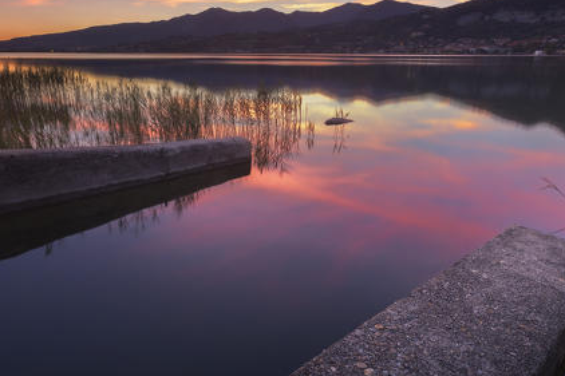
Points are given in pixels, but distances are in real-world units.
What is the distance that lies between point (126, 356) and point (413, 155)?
8.79 metres

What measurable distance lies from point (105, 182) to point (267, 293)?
374 centimetres

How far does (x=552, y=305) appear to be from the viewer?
301cm

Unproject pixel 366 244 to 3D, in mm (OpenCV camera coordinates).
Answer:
(1161, 774, 5139)

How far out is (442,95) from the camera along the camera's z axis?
21660mm

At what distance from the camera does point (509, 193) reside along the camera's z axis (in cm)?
734

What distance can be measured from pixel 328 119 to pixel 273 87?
1059 centimetres

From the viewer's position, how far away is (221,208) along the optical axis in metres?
6.18

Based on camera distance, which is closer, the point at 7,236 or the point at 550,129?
the point at 7,236

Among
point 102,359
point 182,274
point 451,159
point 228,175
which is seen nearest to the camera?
point 102,359

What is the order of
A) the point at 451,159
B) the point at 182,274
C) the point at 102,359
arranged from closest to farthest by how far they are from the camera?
the point at 102,359
the point at 182,274
the point at 451,159

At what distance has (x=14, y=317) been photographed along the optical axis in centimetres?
344

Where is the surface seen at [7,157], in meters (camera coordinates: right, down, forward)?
(-3.96, -0.45, 4.85)

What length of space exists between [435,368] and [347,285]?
1.87m

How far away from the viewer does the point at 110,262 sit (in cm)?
445

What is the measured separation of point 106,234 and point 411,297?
163 inches

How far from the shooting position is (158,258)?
15.1 ft

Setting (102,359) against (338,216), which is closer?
(102,359)

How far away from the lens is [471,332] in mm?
2681

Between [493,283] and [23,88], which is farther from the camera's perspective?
[23,88]

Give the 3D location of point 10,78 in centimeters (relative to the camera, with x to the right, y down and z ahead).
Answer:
(-1110, -447, 1353)

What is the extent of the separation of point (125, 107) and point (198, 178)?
6.43m

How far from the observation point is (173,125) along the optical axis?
10423 mm
